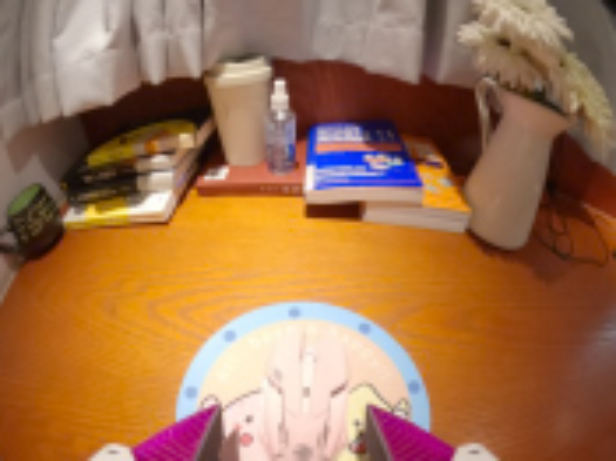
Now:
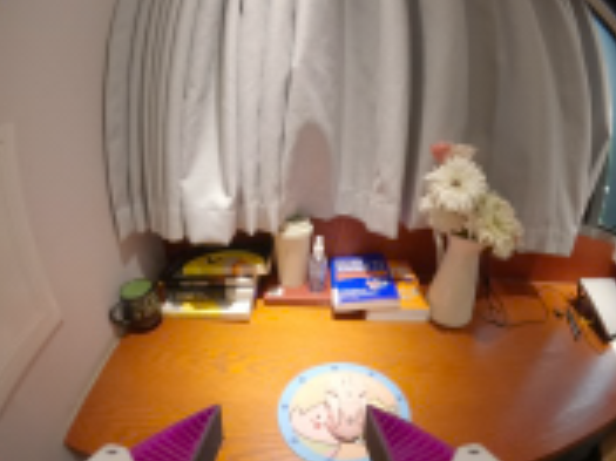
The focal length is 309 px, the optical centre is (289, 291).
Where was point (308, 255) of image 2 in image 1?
[264, 111]
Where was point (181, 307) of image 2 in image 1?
[84, 214]
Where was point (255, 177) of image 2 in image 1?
[156, 0]
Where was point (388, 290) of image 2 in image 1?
[403, 172]
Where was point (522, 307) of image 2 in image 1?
[584, 238]
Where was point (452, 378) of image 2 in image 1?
[505, 346]
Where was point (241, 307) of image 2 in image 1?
[156, 202]
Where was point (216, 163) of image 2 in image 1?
[100, 0]
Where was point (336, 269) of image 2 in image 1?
[316, 138]
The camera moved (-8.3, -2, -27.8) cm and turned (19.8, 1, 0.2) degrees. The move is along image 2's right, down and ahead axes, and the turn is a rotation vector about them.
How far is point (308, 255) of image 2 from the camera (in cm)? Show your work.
In image 1: (264, 111)
Lens distortion: too large to triangulate
Estimated depth ≈ 71.1 cm
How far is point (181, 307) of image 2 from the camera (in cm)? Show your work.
In image 1: (84, 214)
Lens distortion: too large to triangulate
Estimated depth ≈ 68.7 cm
